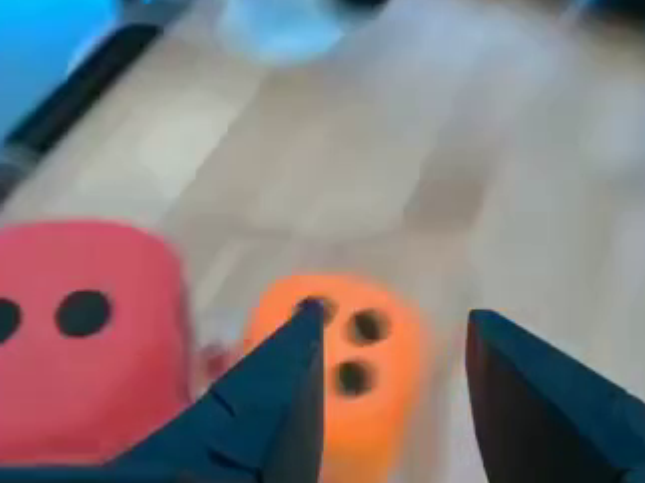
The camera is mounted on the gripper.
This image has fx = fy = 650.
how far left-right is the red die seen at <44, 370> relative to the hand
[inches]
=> Compared with the fingertips, the red die seen at <44, 370> sits off to the side by 3.9 in left.
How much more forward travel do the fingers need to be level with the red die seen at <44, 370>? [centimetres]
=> The fingertips would come level with the red die seen at <44, 370> after a forward move of 7.7 cm.
